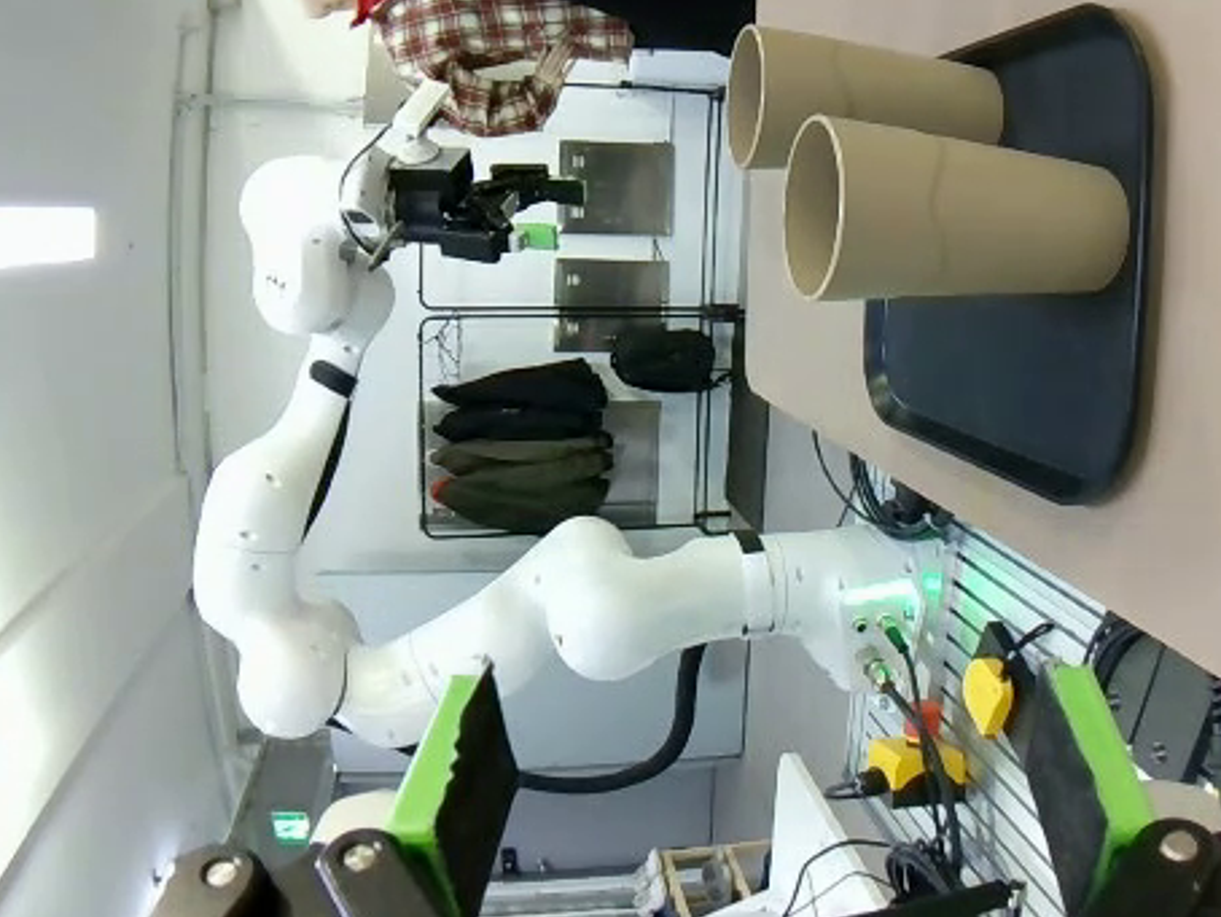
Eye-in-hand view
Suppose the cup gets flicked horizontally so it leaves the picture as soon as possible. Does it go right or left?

Right

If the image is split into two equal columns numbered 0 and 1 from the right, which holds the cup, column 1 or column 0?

Column 0

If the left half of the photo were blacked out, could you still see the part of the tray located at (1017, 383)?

Yes

